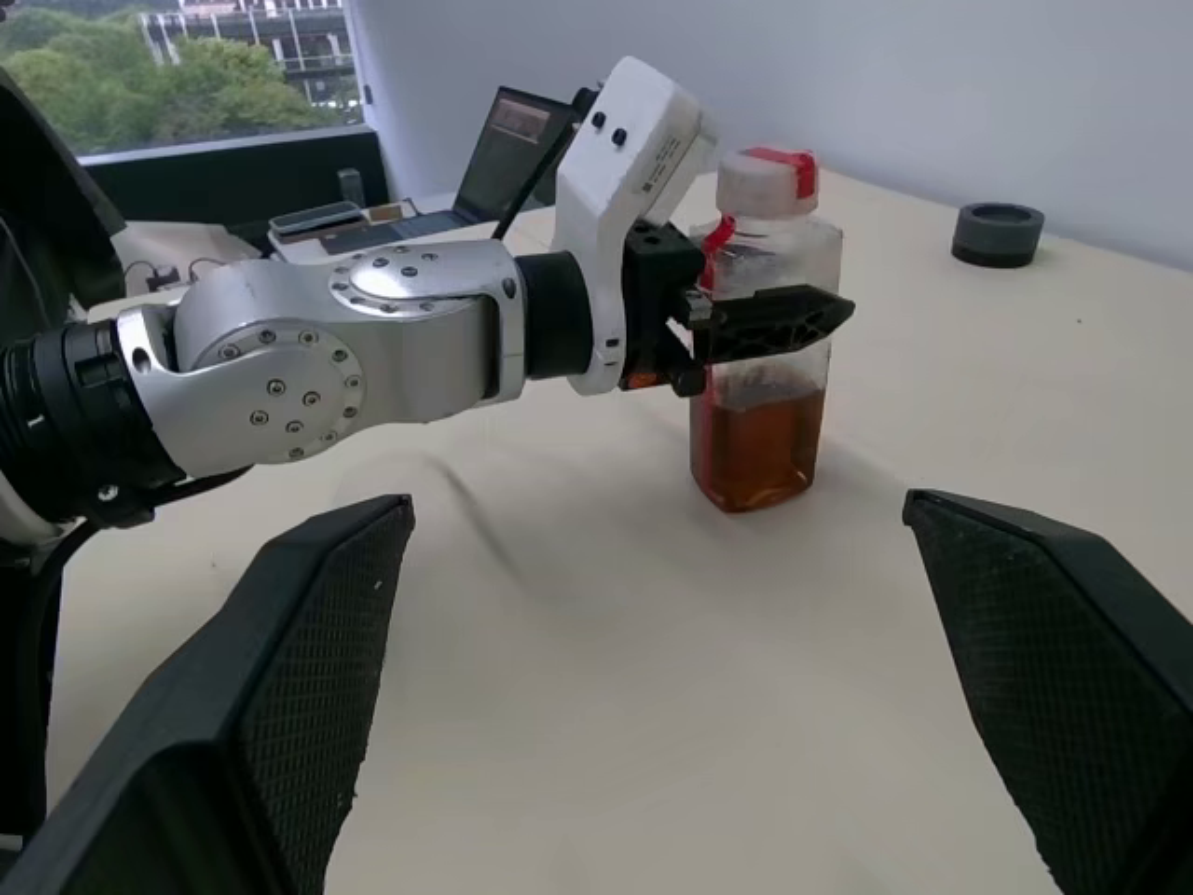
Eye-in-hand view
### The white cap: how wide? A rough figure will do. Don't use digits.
four centimetres

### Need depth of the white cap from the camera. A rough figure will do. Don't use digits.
twenty-eight centimetres

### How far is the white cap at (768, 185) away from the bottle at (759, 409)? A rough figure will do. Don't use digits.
nine centimetres

